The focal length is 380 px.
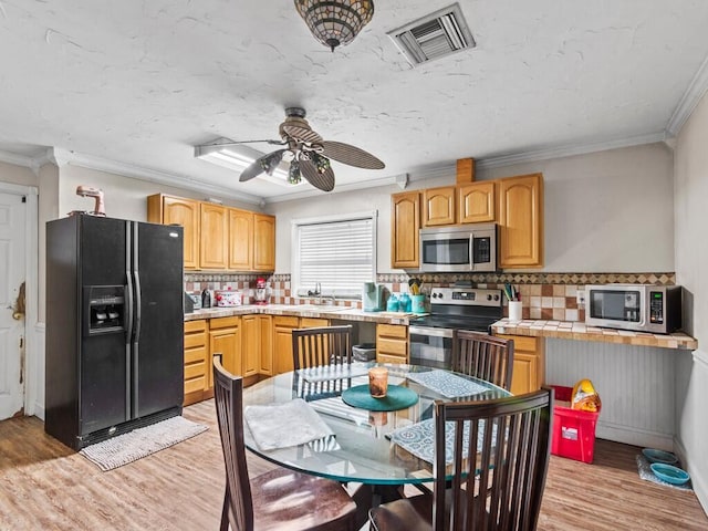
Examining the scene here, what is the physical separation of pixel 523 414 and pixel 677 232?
8.81ft

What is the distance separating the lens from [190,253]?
4.11 metres

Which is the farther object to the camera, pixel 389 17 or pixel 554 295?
pixel 554 295

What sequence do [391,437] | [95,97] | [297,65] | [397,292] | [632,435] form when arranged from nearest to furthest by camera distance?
[391,437] → [297,65] → [95,97] → [632,435] → [397,292]

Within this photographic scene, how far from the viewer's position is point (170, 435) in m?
3.06

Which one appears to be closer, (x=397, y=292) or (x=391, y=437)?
(x=391, y=437)

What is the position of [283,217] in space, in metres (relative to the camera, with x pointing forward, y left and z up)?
(5.21, 0.97, 0.66)

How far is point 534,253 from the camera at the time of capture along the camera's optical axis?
3195mm

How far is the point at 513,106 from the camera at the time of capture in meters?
2.51

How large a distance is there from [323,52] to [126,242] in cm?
230

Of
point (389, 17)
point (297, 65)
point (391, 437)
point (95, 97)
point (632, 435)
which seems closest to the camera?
point (391, 437)

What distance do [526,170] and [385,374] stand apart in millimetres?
2649

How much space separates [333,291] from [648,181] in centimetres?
330

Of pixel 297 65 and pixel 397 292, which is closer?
pixel 297 65

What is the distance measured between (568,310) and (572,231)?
2.24 feet

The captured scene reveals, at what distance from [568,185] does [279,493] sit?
3.24 metres

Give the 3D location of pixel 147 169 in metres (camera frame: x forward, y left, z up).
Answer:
(3.97, 2.17, 1.01)

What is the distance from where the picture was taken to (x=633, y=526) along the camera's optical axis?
6.49ft

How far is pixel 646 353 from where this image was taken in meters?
2.93

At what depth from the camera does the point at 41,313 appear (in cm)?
353

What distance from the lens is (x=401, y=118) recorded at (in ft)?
8.98

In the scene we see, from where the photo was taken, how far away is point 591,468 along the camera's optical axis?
8.49ft

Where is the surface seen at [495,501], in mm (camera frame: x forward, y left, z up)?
(1062, -397, -664)
